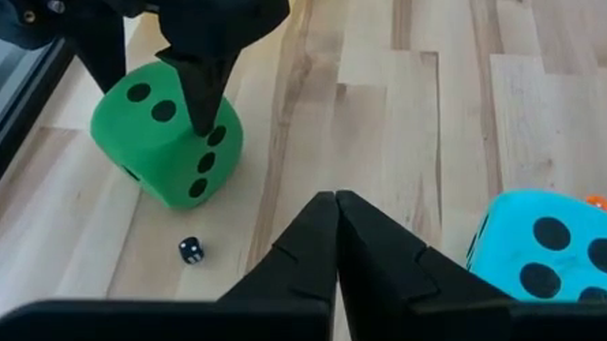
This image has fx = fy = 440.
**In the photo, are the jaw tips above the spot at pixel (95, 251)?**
Yes.

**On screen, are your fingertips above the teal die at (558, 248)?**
Yes.

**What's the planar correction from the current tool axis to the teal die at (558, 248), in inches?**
The gripper should go 4.6 inches right and 2.8 inches down.

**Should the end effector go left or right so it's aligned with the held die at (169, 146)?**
Looks like left.

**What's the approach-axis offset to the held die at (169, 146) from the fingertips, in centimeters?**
16.3 centimeters ahead.

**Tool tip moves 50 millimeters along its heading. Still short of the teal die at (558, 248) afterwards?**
yes

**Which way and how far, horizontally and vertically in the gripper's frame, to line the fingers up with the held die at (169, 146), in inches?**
The in-plane displacement from the gripper axis to the held die at (169, 146) amounts to 3.6 inches left and 2.0 inches down.

